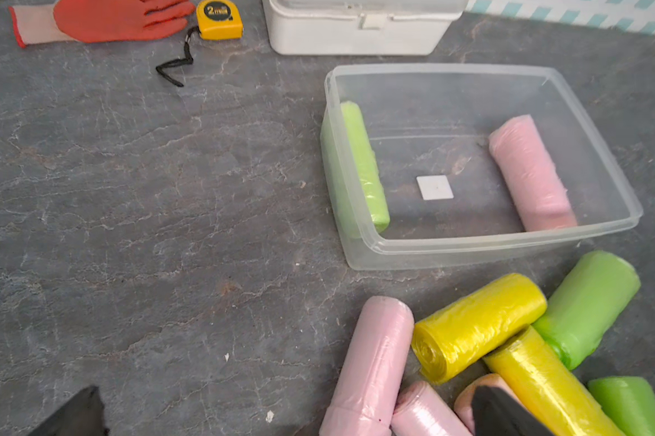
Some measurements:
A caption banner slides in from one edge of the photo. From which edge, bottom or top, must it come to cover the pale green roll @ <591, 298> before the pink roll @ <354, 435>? top
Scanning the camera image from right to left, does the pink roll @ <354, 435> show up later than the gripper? no
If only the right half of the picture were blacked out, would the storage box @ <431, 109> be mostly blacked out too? yes
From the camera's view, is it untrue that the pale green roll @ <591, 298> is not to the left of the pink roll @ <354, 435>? no
